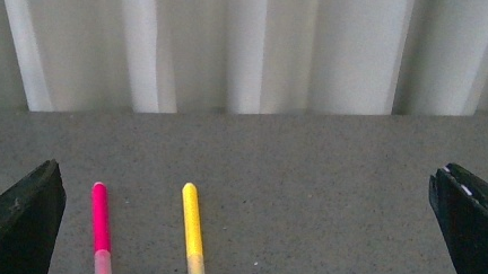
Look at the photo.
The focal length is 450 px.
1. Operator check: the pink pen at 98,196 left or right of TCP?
My answer: left.
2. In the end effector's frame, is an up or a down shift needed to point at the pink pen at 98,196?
You'd move down.
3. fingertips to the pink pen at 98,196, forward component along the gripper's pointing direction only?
I'd say 10.9 in.
